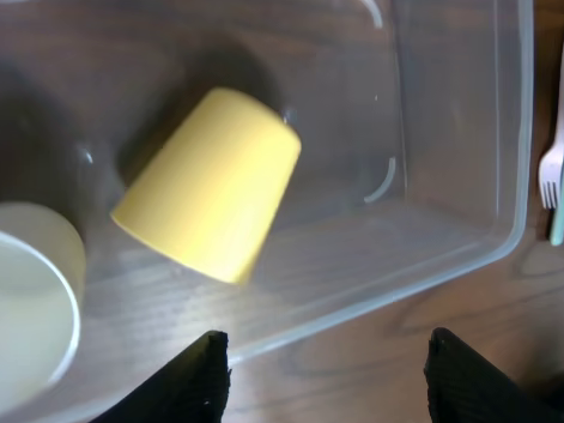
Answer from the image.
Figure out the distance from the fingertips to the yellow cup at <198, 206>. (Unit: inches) Roughly 4.0 in
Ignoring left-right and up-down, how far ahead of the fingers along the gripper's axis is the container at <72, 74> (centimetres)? Roughly 14.3 cm
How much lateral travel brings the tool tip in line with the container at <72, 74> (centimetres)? Left 13.0 cm
